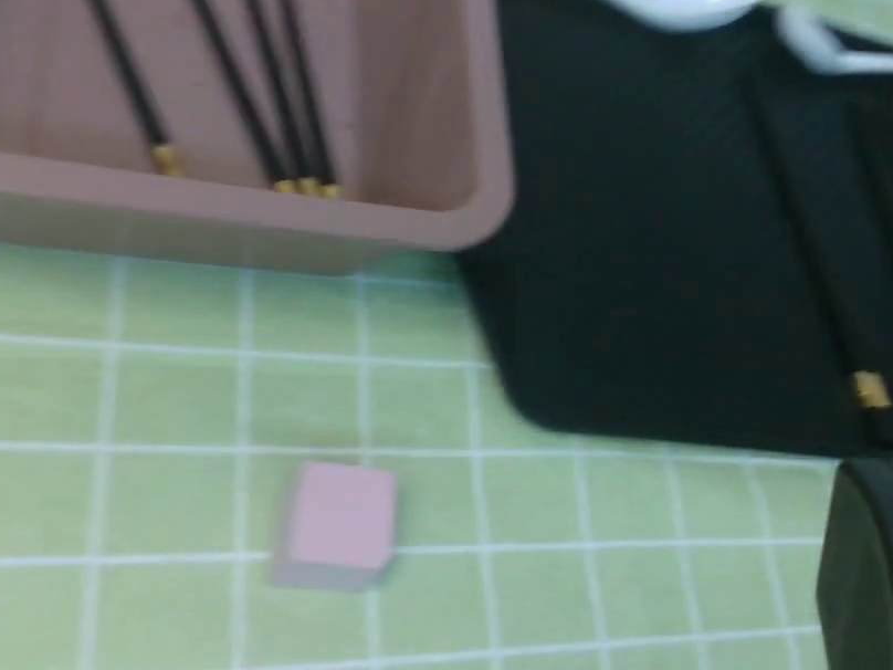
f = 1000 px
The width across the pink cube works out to 3.8 centimetres.
